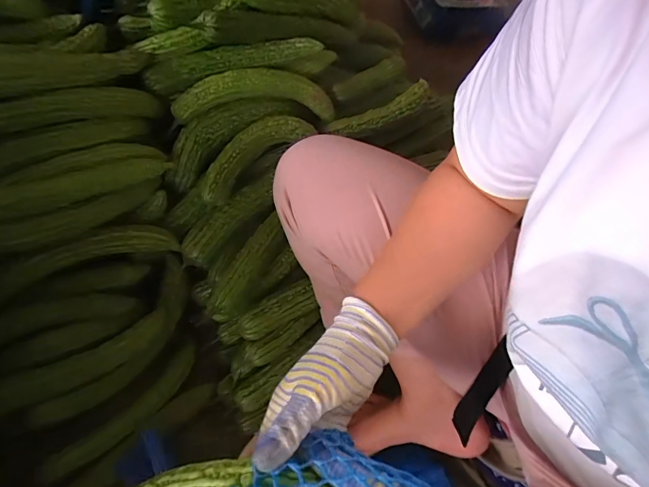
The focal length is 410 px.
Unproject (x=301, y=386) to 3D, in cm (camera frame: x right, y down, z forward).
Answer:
(-1.7, 10.2, 29.1)

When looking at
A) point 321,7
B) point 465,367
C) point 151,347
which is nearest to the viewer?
point 465,367

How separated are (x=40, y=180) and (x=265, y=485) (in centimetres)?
45.1

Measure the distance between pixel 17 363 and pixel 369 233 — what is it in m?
0.481

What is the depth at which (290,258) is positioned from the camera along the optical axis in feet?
1.955

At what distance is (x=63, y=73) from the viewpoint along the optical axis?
49.2 centimetres

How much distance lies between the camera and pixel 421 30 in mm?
1229

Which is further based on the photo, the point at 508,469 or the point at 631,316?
the point at 508,469

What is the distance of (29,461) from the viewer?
0.509m

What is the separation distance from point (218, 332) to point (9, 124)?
1.231 ft

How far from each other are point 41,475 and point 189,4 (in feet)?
2.186

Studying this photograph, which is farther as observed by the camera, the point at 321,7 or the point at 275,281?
the point at 321,7

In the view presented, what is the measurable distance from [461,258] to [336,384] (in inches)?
5.92

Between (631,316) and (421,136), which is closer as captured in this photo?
(631,316)

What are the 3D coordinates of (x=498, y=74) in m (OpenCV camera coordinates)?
(0.122, -0.119, 0.287)

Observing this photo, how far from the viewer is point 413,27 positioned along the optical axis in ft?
4.035

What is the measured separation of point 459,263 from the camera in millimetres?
347

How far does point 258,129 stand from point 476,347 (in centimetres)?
41.2

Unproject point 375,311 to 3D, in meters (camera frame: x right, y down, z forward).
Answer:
(0.041, 0.055, 0.327)

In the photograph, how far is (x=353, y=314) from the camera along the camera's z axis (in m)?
0.326

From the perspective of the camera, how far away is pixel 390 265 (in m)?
0.346

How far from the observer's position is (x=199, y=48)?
589mm

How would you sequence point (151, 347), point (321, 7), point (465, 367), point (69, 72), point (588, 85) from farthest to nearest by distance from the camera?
point (321, 7), point (151, 347), point (69, 72), point (465, 367), point (588, 85)
